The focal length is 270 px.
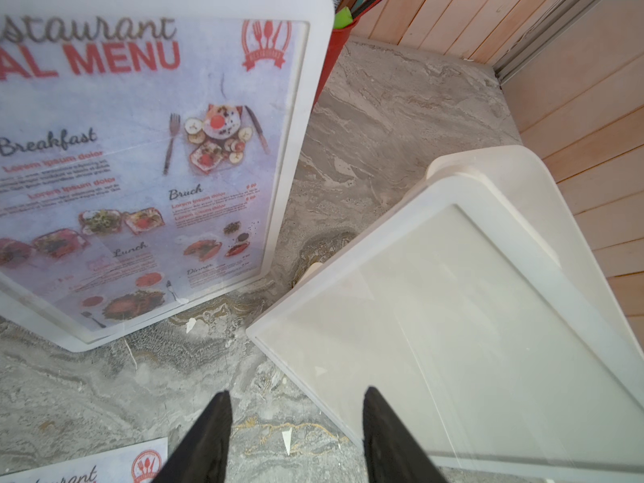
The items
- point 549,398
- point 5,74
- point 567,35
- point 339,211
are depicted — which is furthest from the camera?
point 567,35

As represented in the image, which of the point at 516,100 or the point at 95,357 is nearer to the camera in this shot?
the point at 95,357

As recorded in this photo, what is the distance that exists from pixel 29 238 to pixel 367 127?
0.380 meters

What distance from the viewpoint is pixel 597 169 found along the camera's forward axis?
21.00 inches

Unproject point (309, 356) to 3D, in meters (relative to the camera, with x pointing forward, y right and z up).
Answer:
(0.210, -0.011, -0.084)

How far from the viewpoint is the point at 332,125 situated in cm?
37.1

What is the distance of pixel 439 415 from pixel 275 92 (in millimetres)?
191

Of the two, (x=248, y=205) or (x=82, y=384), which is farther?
(x=82, y=384)

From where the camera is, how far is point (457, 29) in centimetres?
52.0

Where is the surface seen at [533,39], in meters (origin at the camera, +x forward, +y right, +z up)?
(0.575, 0.407, 0.366)

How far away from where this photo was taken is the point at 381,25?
0.470 metres

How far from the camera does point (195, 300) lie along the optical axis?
227mm

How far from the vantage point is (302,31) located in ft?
0.342

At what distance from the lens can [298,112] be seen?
0.132 m

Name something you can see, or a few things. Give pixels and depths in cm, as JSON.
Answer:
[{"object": "empty white menu holder", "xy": [481, 333], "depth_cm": 12.4}]

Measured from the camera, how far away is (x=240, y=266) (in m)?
0.224

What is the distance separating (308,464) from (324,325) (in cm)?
15.2

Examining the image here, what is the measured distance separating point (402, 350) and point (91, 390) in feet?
0.758
